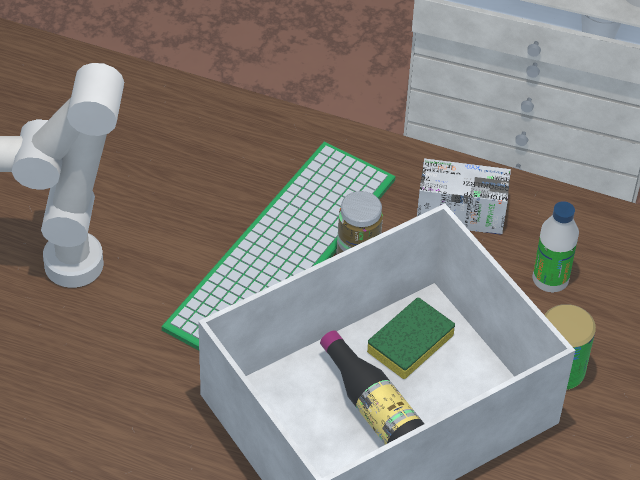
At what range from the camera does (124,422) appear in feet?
8.468

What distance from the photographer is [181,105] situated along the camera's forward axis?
2.972m

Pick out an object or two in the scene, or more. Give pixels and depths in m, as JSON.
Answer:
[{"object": "jar", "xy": [358, 220], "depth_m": 2.666}, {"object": "keyboard", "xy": [281, 237], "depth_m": 2.781}]

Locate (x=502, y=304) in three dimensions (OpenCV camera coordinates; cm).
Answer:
(25.2, 8.9, 258.6)

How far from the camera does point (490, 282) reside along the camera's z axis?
2591 millimetres

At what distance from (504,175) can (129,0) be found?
1.888 metres

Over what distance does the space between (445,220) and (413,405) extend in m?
0.263

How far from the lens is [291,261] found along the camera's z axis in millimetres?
2752

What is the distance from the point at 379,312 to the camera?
2.713 meters

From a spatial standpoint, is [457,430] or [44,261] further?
[44,261]

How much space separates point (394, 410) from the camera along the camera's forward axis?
2531 millimetres

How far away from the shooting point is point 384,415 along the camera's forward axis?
99.67 inches

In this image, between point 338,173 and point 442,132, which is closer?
point 338,173

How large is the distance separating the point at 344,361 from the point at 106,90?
1.652 ft

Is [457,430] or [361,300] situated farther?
[361,300]

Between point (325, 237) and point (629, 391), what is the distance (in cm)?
50.1

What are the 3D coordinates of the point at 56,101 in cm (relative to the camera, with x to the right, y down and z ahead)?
(-41.8, -22.0, 296.9)

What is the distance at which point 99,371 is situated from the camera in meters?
2.635
